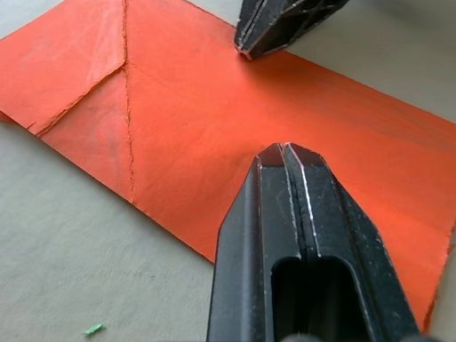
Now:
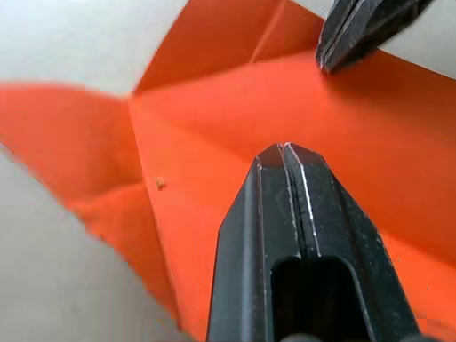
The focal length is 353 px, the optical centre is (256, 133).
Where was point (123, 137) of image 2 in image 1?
moved
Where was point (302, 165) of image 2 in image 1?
on the gripper
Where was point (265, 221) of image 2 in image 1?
on the gripper
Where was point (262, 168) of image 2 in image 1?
on the gripper
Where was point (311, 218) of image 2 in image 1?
on the gripper
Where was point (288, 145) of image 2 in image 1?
on the gripper
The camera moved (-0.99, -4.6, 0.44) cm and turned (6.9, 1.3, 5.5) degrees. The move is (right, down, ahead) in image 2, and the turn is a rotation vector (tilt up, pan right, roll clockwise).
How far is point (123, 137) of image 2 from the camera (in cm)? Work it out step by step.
Same point in image 1: it moved, so can't triangulate
Depth by eye ≈ 11.3 cm
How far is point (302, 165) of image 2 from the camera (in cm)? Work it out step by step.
Same point in image 1: it moves with the camera, so can't triangulate
Depth by eye ≈ 7.1 cm
